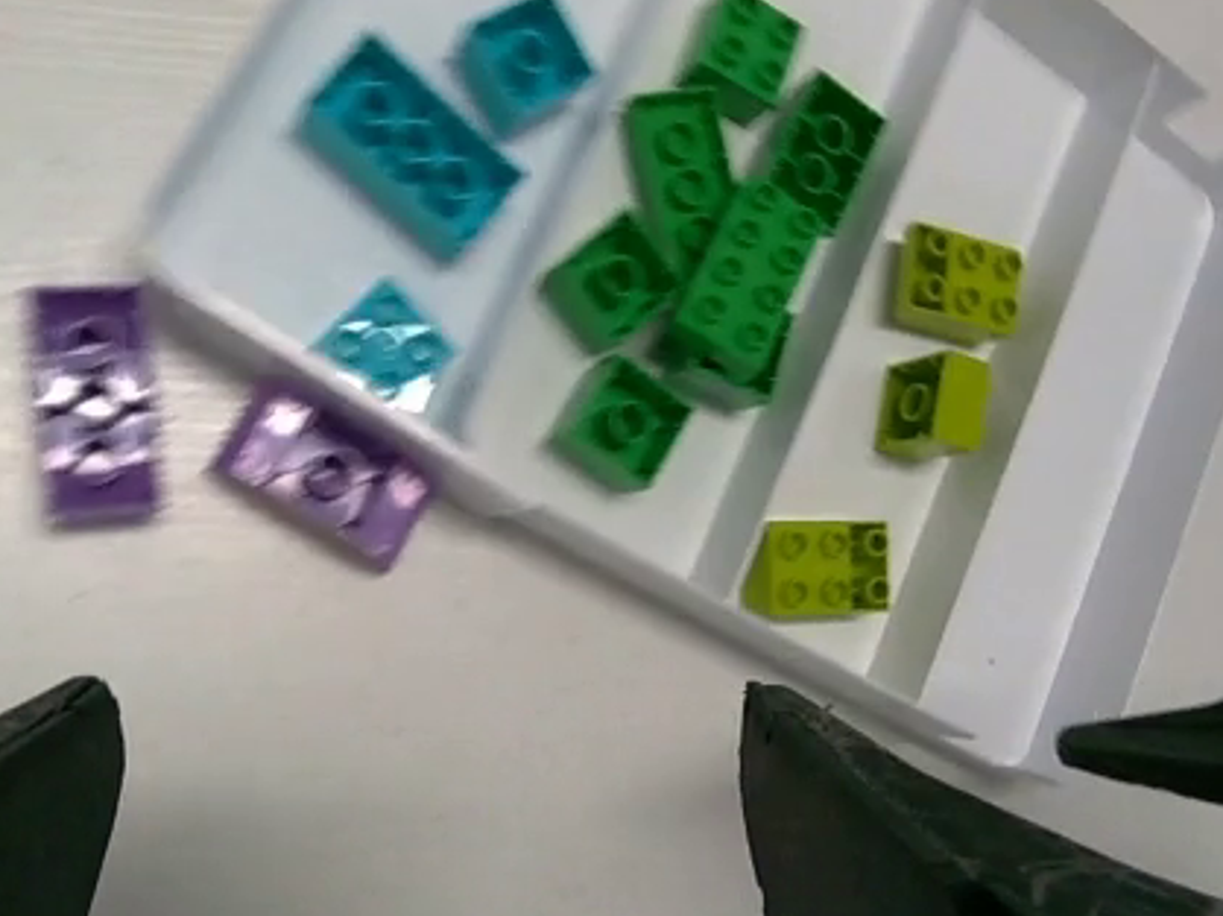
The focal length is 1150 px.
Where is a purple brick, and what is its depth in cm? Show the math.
Position in the image: (95, 378)
Edge pixels: (87, 287), (104, 523)
Size in pixels = √((104 − 87)² + (523 − 287)²) = 237 px
Physical size ≈ 6.6 cm
Distance = focal length × physical size / size in pixels = 1150 × 6.6 / 237 = 32.0 cm
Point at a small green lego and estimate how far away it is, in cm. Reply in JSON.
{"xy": [961, 282], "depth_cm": 40.4}
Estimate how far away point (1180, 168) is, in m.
0.462
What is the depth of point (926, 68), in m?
0.405
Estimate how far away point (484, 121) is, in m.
0.367
